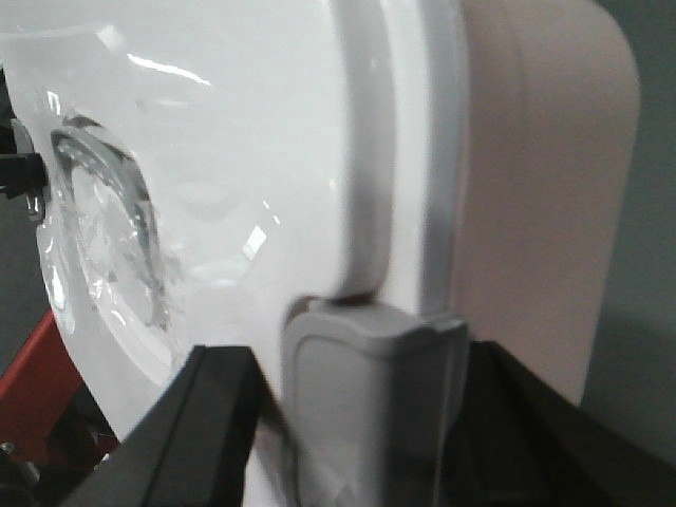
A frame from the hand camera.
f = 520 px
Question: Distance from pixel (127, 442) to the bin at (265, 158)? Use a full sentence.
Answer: The bin at (265, 158) and pixel (127, 442) sit about 5.1 centimeters from each other.

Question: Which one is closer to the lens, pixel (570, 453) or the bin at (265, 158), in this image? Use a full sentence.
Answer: Of the two, pixel (570, 453) and the bin at (265, 158), the one nearest the camera is pixel (570, 453).

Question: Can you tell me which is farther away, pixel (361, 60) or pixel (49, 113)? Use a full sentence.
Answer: Of pixel (361, 60) and pixel (49, 113), the one with the larger depth is pixel (49, 113).

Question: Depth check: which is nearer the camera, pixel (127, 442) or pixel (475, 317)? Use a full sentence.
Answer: Between pixel (127, 442) and pixel (475, 317), the lens is nearest to pixel (127, 442).

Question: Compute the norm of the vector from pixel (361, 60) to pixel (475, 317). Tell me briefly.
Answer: The Euclidean distance from pixel (361, 60) to pixel (475, 317) measures 5.1 centimeters.

